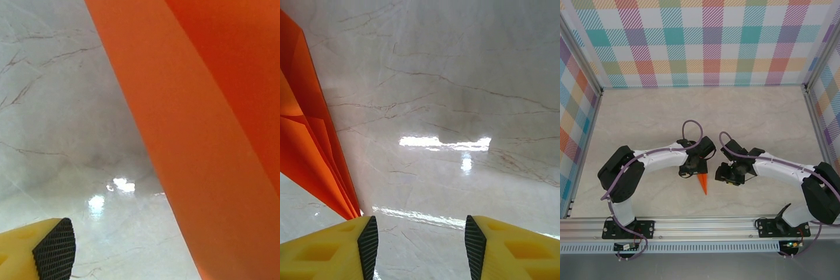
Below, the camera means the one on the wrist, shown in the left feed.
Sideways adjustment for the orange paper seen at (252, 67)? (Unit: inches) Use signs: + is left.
-1.0
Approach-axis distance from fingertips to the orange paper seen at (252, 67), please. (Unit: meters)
0.027
